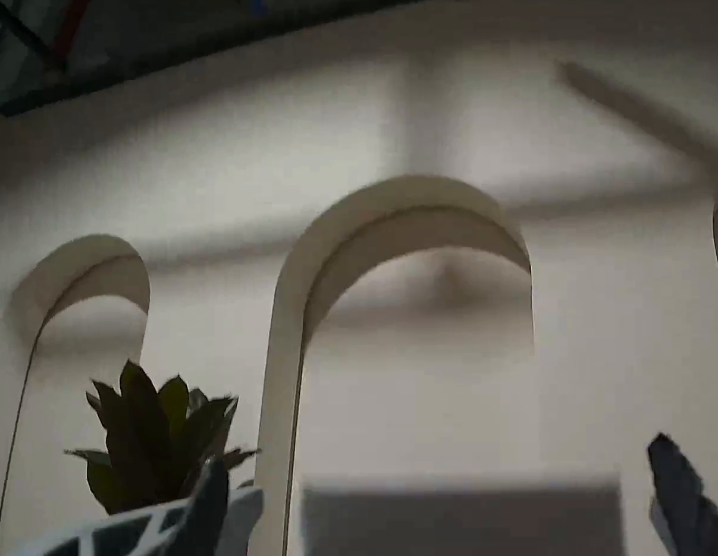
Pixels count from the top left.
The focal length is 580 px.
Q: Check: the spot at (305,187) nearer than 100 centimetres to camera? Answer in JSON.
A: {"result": false}
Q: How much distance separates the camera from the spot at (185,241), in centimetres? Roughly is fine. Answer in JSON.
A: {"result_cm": 212}
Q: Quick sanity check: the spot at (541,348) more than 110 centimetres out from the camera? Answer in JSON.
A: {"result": true}
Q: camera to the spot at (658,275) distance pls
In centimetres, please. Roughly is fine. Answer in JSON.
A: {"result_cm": 141}
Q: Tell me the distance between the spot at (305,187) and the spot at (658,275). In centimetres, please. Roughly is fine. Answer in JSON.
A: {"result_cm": 116}
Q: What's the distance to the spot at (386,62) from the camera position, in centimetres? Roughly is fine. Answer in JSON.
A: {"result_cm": 213}
